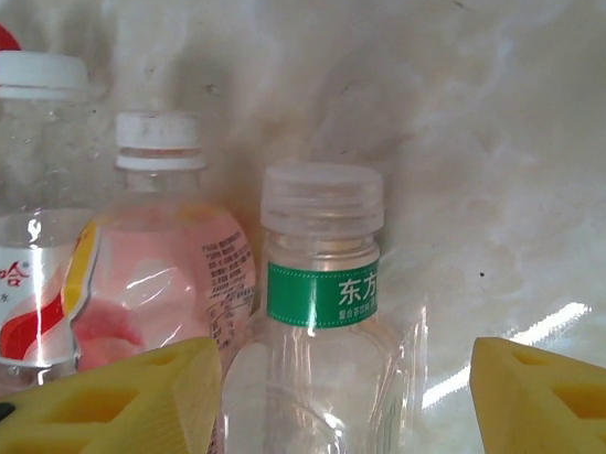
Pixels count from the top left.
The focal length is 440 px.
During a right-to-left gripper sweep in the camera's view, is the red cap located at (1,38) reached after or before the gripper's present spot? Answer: after
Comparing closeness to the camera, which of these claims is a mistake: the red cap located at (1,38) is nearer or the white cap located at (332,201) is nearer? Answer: the red cap is nearer
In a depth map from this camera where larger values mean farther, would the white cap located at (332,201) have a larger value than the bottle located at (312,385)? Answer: no
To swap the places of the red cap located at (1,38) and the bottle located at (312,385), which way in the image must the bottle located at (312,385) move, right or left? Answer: left
